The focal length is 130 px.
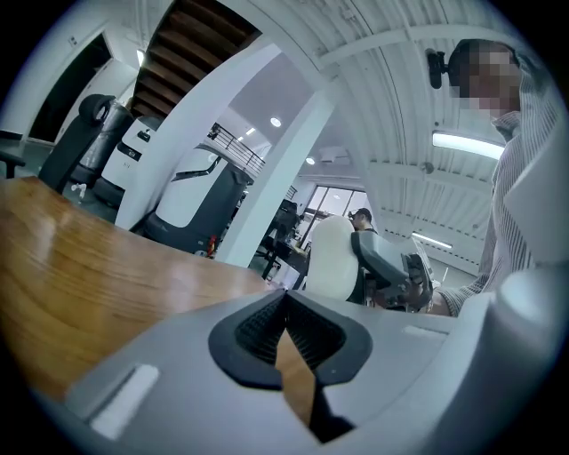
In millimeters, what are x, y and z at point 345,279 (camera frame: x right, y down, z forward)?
(56, 49, 113)

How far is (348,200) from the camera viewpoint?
6440 mm

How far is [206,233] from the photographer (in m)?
1.173

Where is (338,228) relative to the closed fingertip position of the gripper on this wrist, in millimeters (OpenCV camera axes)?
(45, -51, 19)

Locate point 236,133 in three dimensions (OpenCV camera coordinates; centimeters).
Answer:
(-245.2, -465.5, 573.0)

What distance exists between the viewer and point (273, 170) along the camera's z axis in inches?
38.91

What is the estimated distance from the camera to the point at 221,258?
101.8 centimetres

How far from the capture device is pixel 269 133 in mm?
5537

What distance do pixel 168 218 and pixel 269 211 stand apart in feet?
2.950

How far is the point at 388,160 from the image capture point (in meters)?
1.877

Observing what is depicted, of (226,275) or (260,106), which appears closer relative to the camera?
(226,275)

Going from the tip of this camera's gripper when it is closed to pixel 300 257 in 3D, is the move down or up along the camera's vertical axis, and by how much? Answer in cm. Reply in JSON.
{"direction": "down", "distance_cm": 23.1}

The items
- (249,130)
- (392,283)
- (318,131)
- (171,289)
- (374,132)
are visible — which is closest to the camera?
(392,283)

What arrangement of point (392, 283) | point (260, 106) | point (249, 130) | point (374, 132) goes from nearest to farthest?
point (392, 283)
point (374, 132)
point (260, 106)
point (249, 130)

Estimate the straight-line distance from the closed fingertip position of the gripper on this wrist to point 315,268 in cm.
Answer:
3.5

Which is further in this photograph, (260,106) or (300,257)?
(260,106)

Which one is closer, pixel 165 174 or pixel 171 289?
pixel 171 289

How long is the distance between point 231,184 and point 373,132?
7.075 ft

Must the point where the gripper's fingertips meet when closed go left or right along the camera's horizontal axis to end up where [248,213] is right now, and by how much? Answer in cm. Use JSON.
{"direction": "left", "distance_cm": 27.8}

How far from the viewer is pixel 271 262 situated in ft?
4.843

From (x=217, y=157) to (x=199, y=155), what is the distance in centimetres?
16.7

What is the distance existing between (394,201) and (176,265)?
13.101ft

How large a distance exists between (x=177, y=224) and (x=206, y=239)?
305 millimetres

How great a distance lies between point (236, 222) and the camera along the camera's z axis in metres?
1.055

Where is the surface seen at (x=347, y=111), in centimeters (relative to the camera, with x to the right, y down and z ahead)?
(83.1, -154.1, 137.4)

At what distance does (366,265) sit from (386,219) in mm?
4794

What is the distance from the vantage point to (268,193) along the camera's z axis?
1.005 metres
